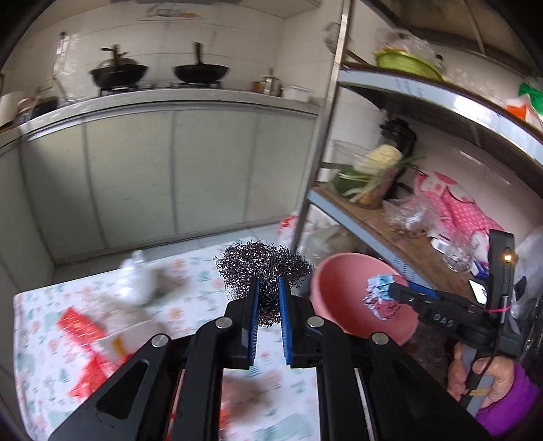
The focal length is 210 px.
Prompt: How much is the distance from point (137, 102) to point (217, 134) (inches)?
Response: 15.5

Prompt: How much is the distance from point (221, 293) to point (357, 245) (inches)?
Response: 22.1

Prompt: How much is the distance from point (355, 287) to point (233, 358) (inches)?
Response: 17.8

